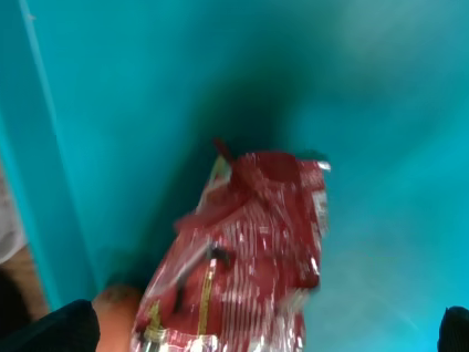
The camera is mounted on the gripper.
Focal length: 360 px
The answer for where the teal tray located at (449, 91) is vertically in the image relative to the wrapper is up.
With the camera unmoved, the horizontal direction the teal tray located at (449, 91) must move in to be centred is left.
In the image, the sideways direction toward the wrapper for the gripper is left.
